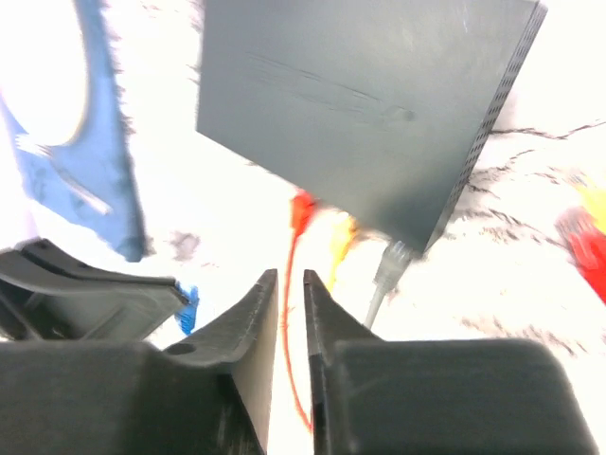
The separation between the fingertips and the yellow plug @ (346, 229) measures 58 mm.
